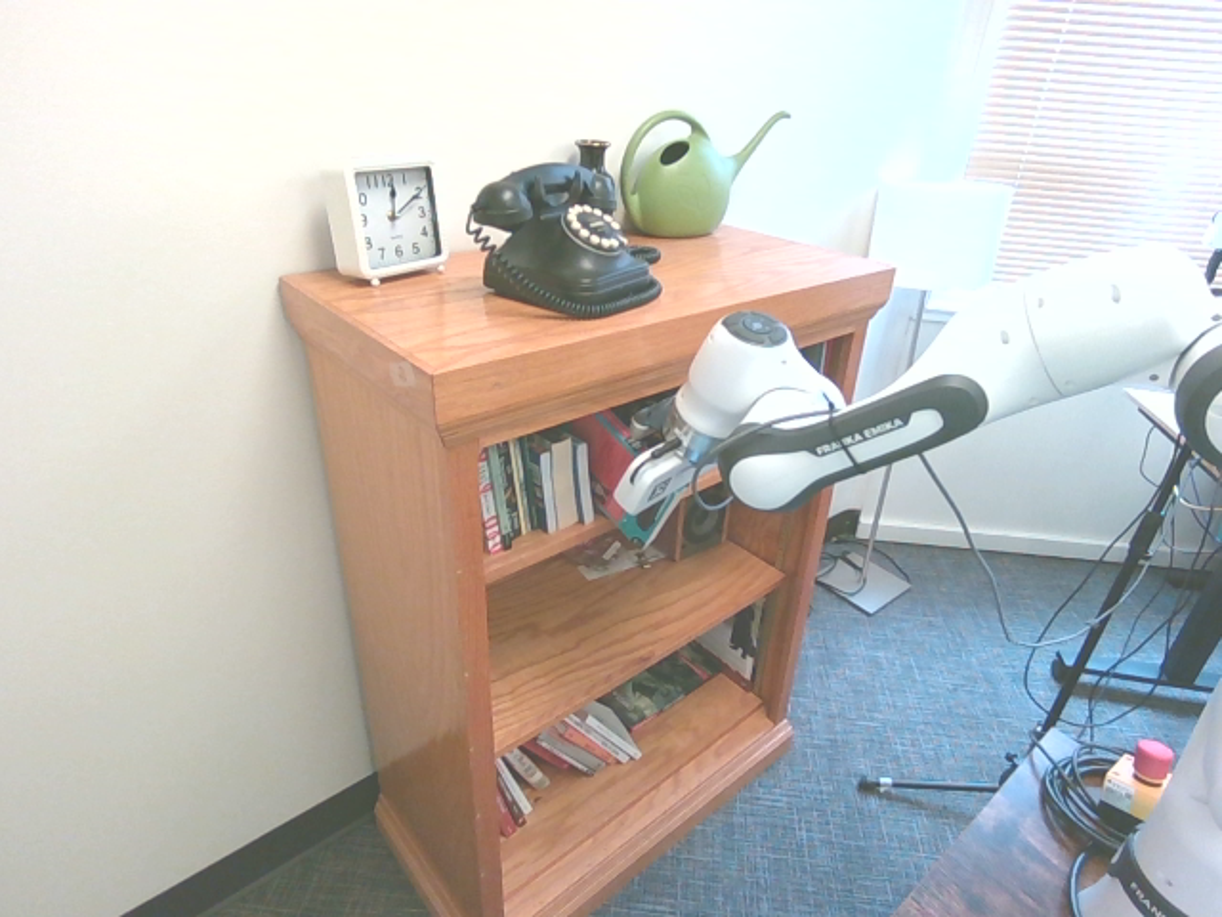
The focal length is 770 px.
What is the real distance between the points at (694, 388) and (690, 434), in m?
0.06
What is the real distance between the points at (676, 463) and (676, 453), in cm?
1.4
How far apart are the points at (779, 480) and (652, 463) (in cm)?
17.5
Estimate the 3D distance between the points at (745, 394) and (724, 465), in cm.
9.0
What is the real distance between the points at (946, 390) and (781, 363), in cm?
18.4
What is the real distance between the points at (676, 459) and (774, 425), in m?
0.17
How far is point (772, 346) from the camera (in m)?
0.78
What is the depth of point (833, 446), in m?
0.71
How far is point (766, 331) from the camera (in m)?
0.80
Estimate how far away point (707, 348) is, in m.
0.82
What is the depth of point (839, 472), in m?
0.72
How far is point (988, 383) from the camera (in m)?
0.65
